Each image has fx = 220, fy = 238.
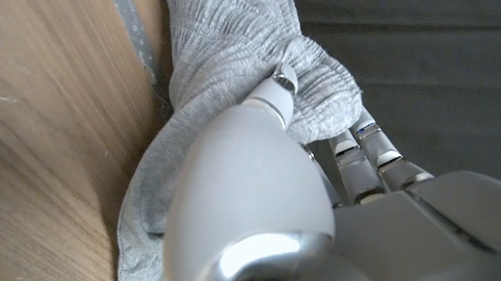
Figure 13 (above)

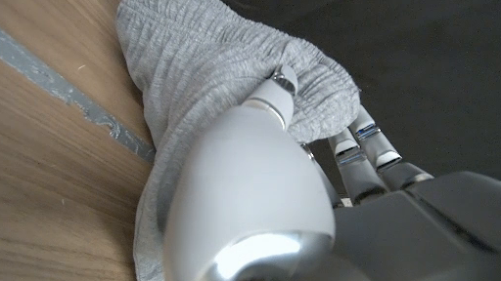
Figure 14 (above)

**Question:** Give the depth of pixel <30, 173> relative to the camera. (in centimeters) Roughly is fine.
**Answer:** 18

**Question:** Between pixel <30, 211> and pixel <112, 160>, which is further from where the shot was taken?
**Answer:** pixel <112, 160>

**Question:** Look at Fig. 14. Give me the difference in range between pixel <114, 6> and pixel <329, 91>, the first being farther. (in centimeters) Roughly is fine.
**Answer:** 15

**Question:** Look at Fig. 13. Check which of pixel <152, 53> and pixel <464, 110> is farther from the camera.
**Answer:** pixel <464, 110>

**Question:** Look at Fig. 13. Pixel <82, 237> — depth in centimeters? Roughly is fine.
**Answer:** 18

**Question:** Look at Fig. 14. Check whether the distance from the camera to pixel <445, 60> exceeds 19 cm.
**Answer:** Yes.

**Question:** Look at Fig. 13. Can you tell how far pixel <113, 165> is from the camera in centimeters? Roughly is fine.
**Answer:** 20

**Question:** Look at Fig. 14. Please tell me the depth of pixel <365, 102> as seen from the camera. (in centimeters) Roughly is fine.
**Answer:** 46

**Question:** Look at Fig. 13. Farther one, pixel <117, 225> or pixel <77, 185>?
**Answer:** pixel <117, 225>

